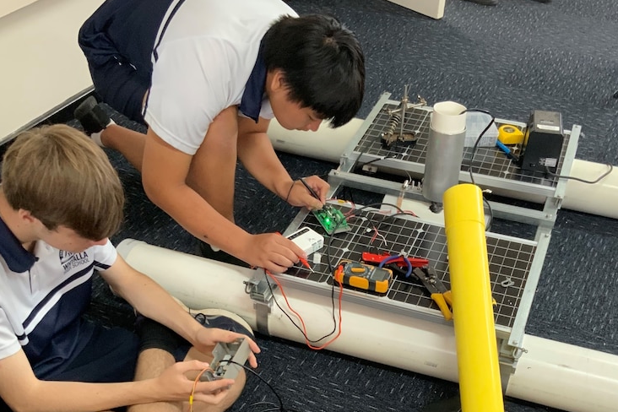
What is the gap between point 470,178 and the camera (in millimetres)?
1835

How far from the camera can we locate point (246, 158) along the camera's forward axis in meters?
1.83

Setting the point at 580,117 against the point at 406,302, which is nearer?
the point at 406,302

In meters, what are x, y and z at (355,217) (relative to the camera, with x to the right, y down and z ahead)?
(0.12, 0.03, 1.69)

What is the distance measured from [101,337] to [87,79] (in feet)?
4.35

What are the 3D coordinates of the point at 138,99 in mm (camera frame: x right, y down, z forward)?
(-426, -267, 1700)

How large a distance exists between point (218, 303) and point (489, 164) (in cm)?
86

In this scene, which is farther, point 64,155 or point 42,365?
point 42,365

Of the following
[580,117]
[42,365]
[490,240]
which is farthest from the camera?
[580,117]

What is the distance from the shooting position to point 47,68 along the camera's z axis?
7.50ft

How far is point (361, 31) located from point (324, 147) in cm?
110

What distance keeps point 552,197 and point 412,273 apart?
508 mm

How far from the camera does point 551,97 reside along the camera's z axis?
2.54 meters

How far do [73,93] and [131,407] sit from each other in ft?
4.76

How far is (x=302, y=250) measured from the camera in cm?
153

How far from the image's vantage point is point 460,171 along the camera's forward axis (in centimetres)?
184

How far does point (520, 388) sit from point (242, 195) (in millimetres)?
1027

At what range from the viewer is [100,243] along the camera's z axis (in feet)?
3.69

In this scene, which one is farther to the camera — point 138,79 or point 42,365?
point 138,79

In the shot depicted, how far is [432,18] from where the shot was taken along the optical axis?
314 cm

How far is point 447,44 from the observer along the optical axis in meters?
2.93

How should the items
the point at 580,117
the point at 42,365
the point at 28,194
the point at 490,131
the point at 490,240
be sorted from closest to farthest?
the point at 28,194 < the point at 42,365 < the point at 490,240 < the point at 490,131 < the point at 580,117

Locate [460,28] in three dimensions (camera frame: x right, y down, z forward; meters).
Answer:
(0.69, -0.81, 3.07)
